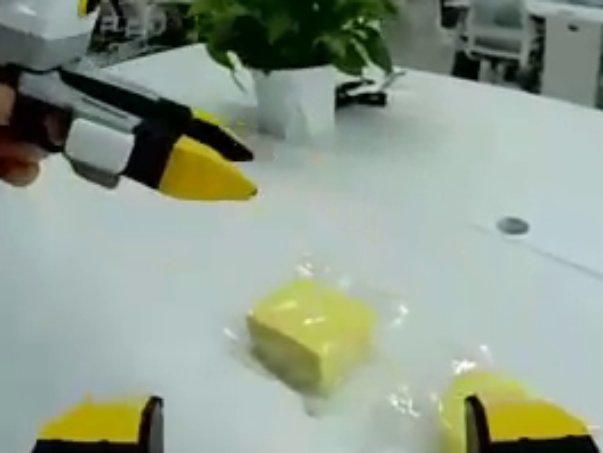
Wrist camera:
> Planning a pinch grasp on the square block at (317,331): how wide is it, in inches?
3.8 in
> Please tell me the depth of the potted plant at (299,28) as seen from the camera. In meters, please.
0.751 m
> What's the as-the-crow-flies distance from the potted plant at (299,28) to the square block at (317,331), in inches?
21.1 in
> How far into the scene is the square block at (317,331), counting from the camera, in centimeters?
36.9 cm
